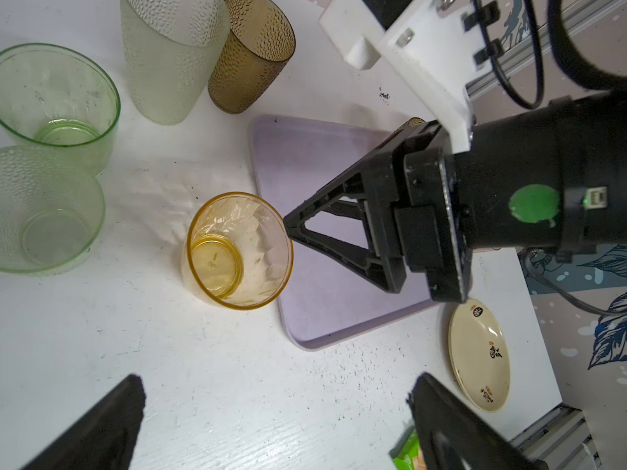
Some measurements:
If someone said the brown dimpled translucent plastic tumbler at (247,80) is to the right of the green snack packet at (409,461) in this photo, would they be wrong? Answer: Yes
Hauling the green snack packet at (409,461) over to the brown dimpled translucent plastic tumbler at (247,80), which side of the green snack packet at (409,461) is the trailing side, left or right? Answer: Right
